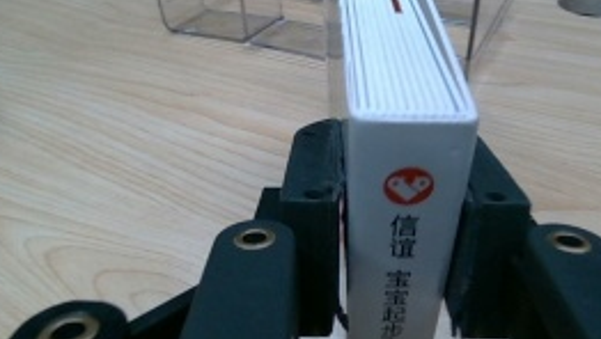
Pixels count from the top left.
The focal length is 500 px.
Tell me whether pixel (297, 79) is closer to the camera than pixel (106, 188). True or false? false
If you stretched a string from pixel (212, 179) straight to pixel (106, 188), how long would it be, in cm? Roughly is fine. roughly 5 centimetres
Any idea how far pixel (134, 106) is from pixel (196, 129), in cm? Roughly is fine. roughly 5 centimetres
